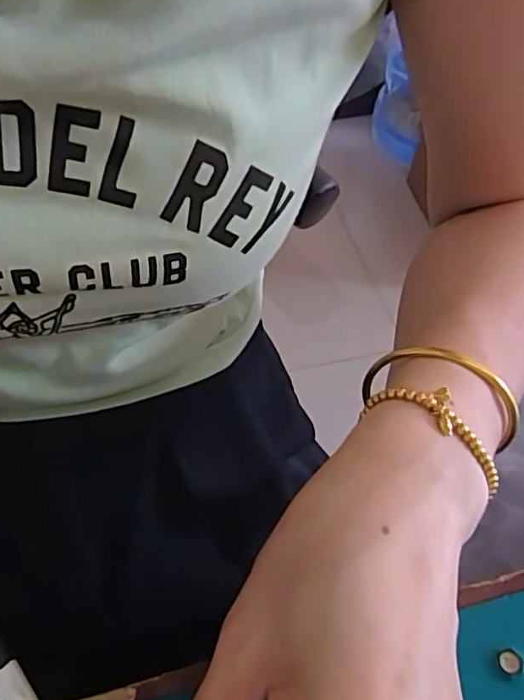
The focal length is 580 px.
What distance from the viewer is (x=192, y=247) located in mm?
186

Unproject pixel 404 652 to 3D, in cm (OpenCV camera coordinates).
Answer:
(3.4, 7.3, 13.5)

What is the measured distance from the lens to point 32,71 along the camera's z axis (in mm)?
133

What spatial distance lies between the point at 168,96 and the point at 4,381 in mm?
154

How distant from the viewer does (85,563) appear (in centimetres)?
29.4

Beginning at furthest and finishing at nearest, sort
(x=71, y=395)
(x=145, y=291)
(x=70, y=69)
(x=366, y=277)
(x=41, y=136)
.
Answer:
(x=366, y=277) > (x=71, y=395) > (x=145, y=291) > (x=41, y=136) > (x=70, y=69)

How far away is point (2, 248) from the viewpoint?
0.167 metres

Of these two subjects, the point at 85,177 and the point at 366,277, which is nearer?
the point at 85,177

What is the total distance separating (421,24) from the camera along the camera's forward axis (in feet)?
0.738

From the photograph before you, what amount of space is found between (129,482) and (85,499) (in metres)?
0.024

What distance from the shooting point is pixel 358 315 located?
4.265ft

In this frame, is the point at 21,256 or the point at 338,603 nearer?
the point at 338,603

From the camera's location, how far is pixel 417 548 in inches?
6.22

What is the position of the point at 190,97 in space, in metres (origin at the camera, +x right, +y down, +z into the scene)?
(-0.019, -0.066, 0.160)

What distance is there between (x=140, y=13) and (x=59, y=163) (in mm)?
45

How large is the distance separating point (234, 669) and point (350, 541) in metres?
0.048

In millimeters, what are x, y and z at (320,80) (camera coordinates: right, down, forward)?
(18, -84, 195)

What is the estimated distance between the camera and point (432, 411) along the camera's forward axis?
18.6cm

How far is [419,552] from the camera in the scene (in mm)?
158

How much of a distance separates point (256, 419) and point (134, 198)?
0.199m

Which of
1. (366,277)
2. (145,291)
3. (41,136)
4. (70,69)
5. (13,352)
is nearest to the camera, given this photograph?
(70,69)

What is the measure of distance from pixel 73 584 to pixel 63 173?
0.222 m

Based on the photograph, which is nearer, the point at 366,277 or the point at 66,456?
the point at 66,456
